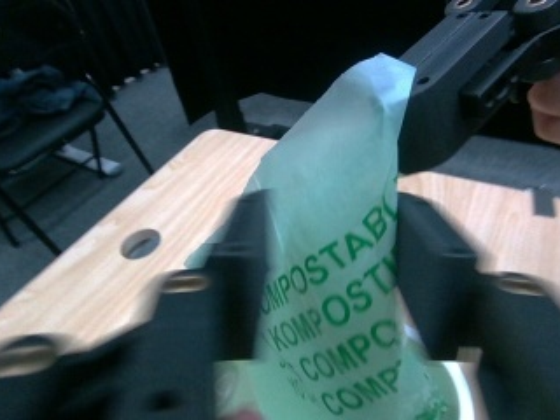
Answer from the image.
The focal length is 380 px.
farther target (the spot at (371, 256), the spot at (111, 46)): spot at (111, 46)
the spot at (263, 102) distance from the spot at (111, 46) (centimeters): 110.3
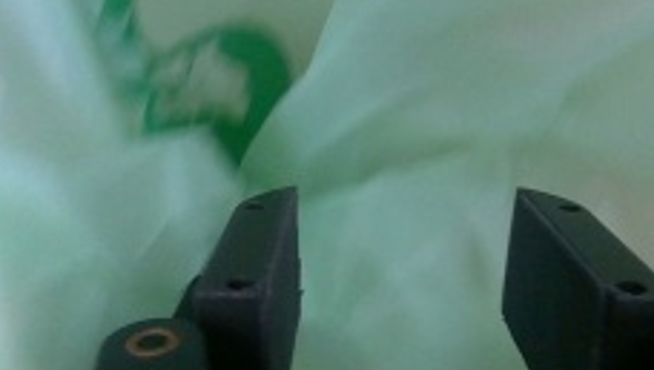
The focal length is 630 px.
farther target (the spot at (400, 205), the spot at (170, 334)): spot at (400, 205)
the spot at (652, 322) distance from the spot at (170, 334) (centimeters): 5.5
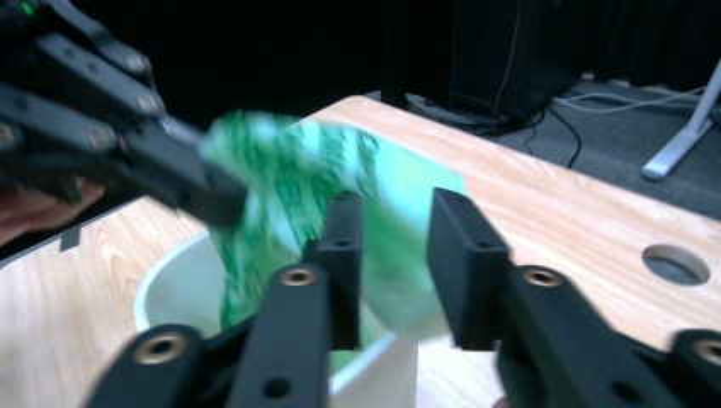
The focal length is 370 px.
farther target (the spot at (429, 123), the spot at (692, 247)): spot at (429, 123)
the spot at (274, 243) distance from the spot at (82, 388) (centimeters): 32.3
